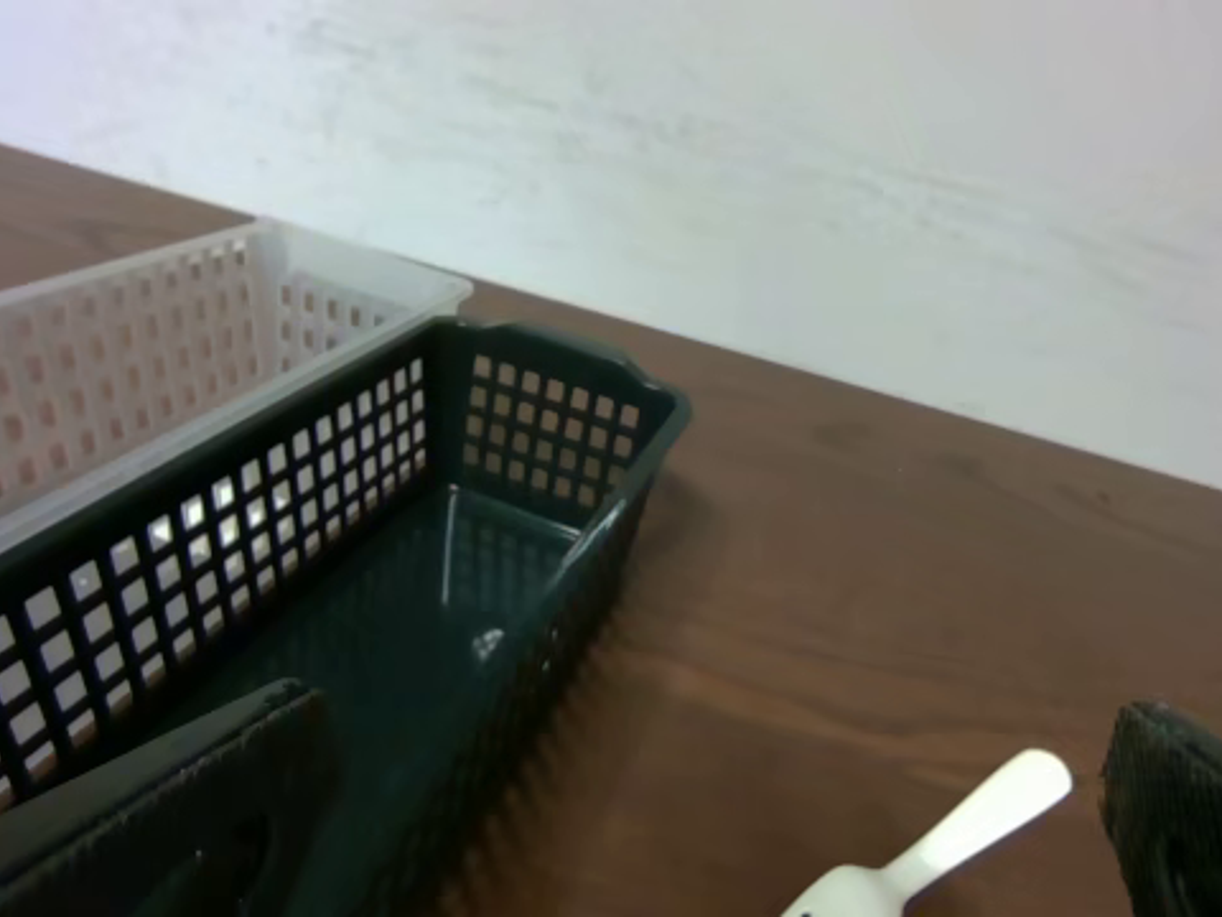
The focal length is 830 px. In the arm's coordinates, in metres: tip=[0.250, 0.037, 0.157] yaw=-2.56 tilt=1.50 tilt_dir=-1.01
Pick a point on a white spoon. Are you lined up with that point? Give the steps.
White spoon: pixel (1029, 785)
Going straight down, the gripper lands: below the image
Error right in the image ≈ 0.154 m
Error up in the image ≈ 0.156 m
Image right, in the arm's axes = (cos(yaw), sin(yaw)) = (cos(-2.56), sin(-2.56)) = (-0.836, -0.549)
Image up, in the arm's axes = (-sin(yaw), cos(yaw)) = (0.549, -0.836)
Move = error right × image right + error up × image up = 0.154 × (-0.836, -0.549) + 0.156 × (0.549, -0.836) = (-0.043, -0.215) m
Target = tip + move = (0.250, 0.037) + (-0.043, -0.215) = (0.207, -0.178) m
Distance to move = √((-0.043)² + (-0.215)²) = 0.219 m
Lined up (within 0.02 m)? 0.219 ≥ 0.02, so no
